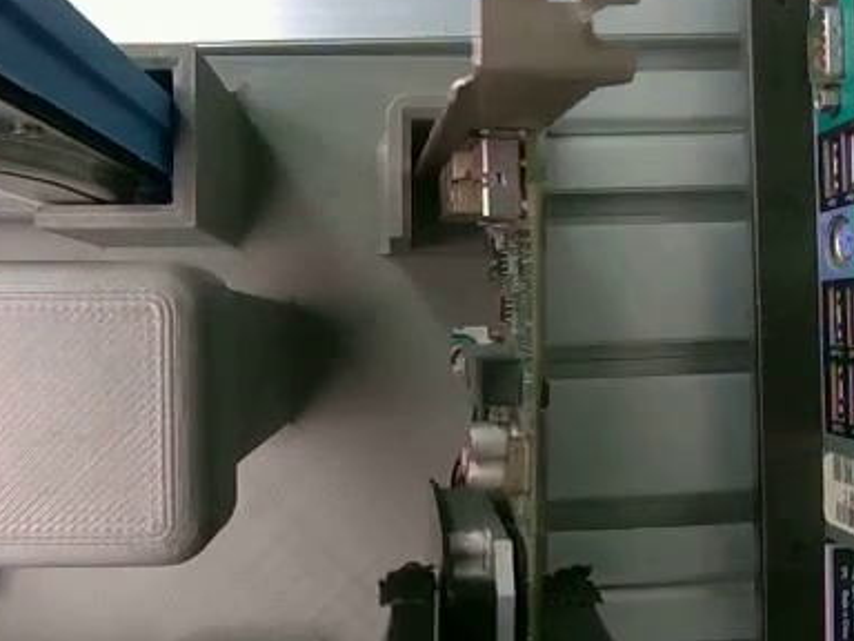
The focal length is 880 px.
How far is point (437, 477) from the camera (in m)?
0.224
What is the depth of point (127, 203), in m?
0.181
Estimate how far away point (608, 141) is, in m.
0.228
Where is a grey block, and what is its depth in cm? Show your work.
Location: (50, 410)
Edge pixels: (116, 264), (120, 567)
Size in the image = √((120 - 116)² + (567 - 264)²) = 303 px
Physical size ≈ 2.8 cm
Distance from the camera = focal length × physical size / size in the image = 880 × 2.8 / 303 = 8.1 cm
